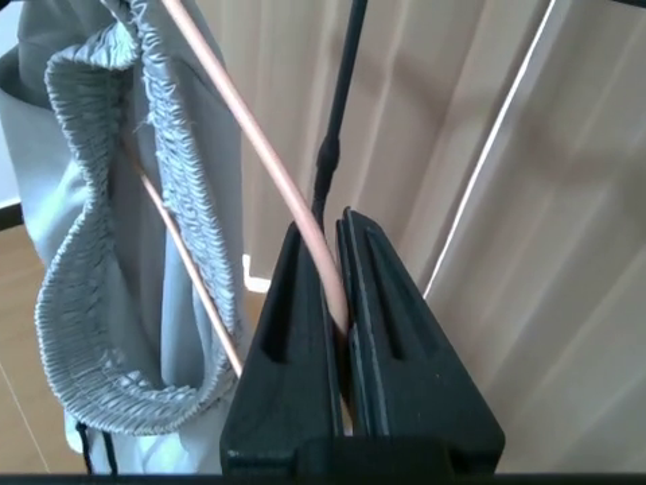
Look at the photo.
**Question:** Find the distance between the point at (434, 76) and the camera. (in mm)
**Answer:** 709

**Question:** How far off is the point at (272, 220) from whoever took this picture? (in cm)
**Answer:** 118.0

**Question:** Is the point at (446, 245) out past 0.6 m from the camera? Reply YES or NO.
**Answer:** YES

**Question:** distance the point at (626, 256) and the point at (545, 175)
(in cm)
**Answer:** 16.3

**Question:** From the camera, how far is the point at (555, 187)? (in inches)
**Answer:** 26.6

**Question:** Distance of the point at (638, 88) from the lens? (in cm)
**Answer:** 55.5

